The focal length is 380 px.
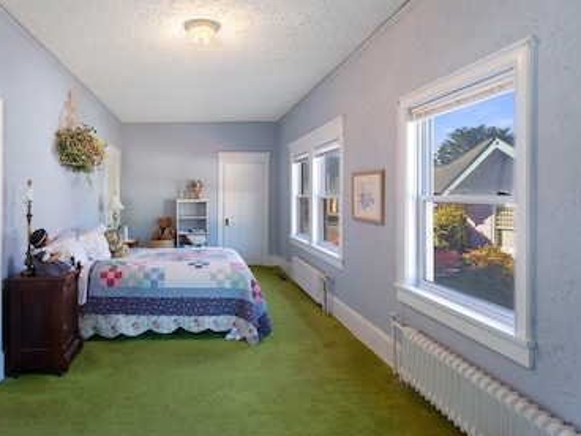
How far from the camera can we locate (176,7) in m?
2.34

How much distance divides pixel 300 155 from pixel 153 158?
2706 mm

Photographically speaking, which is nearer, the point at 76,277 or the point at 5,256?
the point at 5,256

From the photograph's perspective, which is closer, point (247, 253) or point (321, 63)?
point (321, 63)

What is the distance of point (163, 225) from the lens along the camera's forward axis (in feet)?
20.4

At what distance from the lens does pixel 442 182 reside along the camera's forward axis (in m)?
2.70

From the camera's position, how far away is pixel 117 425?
2072mm

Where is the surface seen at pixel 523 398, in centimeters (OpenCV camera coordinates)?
(94, 75, 194)

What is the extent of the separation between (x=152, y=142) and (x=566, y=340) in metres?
6.01

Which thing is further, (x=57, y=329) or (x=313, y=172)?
(x=313, y=172)

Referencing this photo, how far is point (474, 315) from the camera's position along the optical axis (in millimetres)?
2287

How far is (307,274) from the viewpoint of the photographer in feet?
16.1

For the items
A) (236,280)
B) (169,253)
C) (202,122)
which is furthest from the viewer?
(202,122)

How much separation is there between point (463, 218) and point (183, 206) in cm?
492

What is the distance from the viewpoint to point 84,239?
343 cm

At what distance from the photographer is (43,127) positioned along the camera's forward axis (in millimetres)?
2900

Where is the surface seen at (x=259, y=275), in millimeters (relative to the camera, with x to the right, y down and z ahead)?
(-561, 879, 6042)

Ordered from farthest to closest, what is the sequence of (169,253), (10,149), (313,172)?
(313,172)
(169,253)
(10,149)

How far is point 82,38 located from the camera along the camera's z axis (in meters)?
2.69

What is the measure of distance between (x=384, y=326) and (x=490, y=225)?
4.08 feet

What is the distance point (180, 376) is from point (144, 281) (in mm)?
963

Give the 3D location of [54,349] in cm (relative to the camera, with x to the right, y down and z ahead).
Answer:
(-169, 94, 247)

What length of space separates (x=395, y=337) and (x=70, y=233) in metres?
3.05
